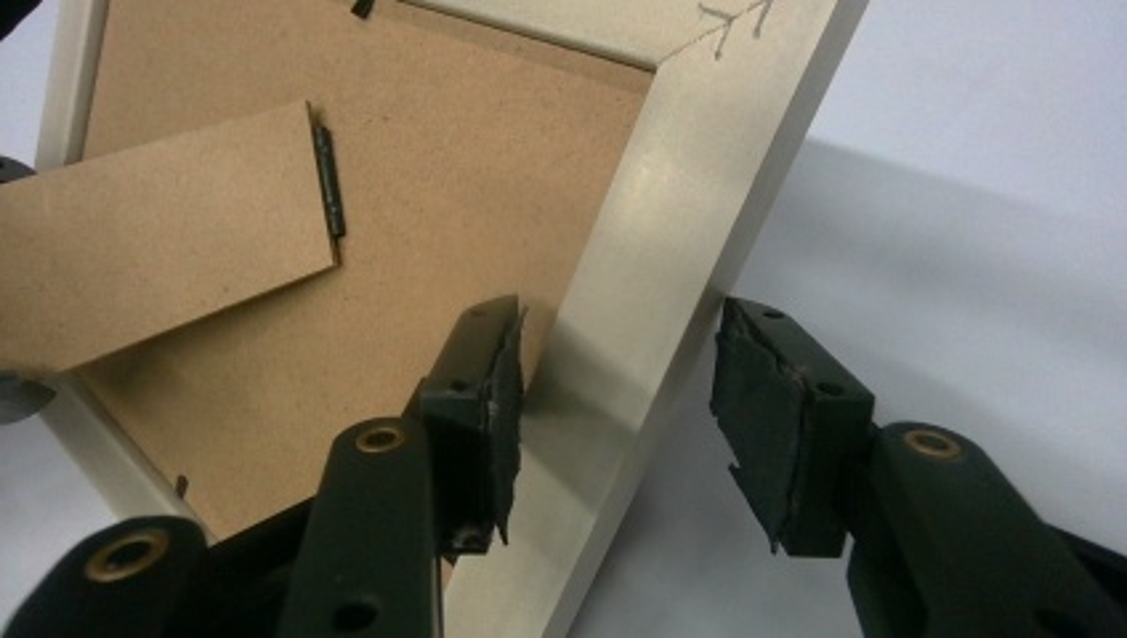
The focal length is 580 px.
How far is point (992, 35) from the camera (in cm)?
18.6
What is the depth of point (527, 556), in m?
0.100
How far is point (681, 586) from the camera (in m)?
0.151
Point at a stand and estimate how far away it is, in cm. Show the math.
Location: (160, 253)
Edges: (136, 146), (185, 323)
Size in the image = sqrt((185 - 136)**2 + (323 - 146)**2) = 184 px
Actual size ~ 4.5 cm
Depth = focal length * actual size / size in the image = 580 * 4.5 / 184 = 14.2 cm
